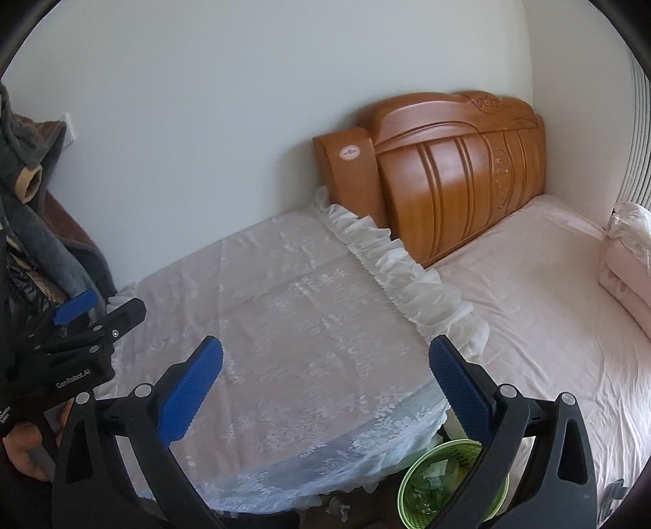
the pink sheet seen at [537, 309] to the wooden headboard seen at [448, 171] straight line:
57.1 centimeters
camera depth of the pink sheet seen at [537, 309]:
62.3 centimeters
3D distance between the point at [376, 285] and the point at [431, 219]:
43.5 centimeters
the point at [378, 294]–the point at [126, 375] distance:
53.8 centimeters
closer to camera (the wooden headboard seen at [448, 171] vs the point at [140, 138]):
the point at [140, 138]
